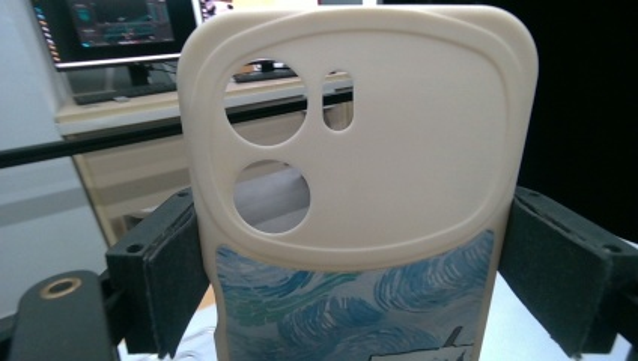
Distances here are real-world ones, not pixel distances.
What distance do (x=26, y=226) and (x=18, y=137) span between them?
1.023 ft

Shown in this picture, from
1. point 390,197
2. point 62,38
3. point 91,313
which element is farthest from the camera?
point 62,38

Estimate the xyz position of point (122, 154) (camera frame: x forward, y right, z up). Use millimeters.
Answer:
(1239, -754, 100)

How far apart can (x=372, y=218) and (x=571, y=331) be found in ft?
0.152

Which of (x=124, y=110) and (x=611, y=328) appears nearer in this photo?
(x=611, y=328)

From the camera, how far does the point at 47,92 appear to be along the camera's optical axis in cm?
108.3

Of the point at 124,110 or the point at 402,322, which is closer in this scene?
the point at 402,322

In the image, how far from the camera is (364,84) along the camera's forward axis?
2.62 inches

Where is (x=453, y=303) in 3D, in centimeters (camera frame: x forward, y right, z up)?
(8.1, 3.3, -3.1)

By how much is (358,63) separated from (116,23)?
68.43 inches

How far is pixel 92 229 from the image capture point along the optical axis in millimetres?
1233

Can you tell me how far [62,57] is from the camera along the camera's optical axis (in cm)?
135.5

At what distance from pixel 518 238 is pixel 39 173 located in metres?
1.429

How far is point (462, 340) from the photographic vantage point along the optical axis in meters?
0.087

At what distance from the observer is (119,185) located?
127.0 centimetres

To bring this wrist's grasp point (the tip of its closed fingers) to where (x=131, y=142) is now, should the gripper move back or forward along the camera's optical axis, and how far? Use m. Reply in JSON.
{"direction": "forward", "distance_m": 0.844}

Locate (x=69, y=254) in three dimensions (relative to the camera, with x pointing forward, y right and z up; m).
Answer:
(1.216, -0.939, -0.281)

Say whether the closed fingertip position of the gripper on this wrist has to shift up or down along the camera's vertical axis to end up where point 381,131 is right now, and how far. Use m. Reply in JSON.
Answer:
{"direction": "up", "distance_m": 0.018}

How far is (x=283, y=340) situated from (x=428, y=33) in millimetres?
76

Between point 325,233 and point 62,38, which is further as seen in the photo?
point 62,38

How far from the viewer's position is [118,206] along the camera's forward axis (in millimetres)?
1295

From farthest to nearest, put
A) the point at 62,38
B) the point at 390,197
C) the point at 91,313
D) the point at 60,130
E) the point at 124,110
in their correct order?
the point at 62,38, the point at 124,110, the point at 60,130, the point at 390,197, the point at 91,313

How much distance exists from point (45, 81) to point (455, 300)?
1476 mm

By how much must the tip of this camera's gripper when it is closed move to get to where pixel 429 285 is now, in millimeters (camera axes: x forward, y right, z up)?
(-35, 17, -18)

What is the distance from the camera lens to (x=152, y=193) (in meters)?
1.354

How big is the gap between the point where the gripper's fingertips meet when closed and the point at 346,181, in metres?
0.042

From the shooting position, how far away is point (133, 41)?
1453 mm
